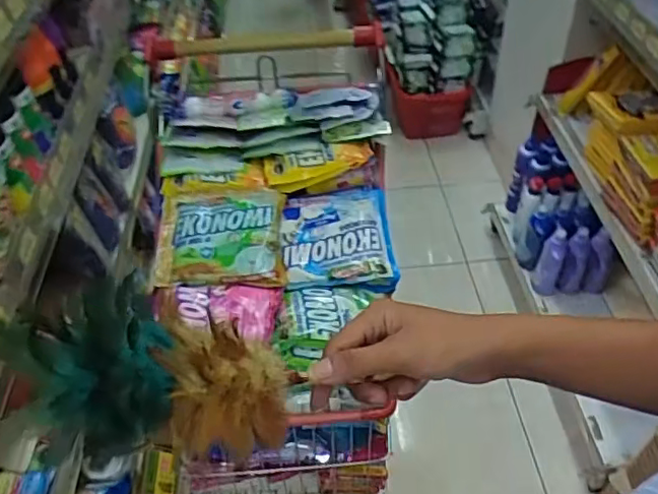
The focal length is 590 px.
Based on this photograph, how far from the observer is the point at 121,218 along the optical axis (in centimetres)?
123.5

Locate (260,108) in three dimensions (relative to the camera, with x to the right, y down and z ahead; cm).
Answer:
(-11.9, -24.1, 102.4)

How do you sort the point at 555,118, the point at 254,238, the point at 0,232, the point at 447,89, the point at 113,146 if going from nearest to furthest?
the point at 0,232
the point at 254,238
the point at 113,146
the point at 555,118
the point at 447,89

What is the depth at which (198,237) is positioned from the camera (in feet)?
2.720

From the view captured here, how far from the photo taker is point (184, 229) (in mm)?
838

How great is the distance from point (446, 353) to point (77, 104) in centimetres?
93.0

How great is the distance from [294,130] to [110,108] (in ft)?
1.858

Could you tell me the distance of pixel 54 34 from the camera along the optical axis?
1.051 metres

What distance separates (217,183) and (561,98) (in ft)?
3.590

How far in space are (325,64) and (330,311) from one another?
0.581 m

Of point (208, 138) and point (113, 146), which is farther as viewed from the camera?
point (113, 146)

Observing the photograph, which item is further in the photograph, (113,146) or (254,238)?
(113,146)

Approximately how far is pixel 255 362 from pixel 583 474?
4.246ft

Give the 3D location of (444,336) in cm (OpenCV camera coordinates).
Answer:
(8.0, 6.2, 40.7)

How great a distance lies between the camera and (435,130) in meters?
2.551

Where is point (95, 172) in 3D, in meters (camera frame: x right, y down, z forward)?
(-0.455, -0.146, 1.148)

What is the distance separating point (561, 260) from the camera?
1639mm

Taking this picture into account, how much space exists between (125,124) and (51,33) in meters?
0.355

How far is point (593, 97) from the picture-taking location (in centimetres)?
134.8

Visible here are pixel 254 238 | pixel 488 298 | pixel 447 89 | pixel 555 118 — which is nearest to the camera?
pixel 254 238

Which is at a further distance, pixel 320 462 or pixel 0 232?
pixel 320 462

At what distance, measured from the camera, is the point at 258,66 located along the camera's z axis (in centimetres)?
103.6

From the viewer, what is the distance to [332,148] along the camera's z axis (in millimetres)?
942
